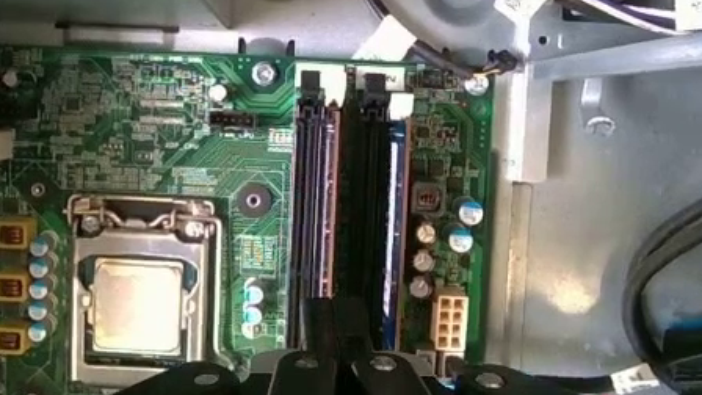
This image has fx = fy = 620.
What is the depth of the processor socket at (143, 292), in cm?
21.5
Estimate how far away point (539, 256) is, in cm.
23.0
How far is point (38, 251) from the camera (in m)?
0.207
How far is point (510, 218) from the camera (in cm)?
22.4
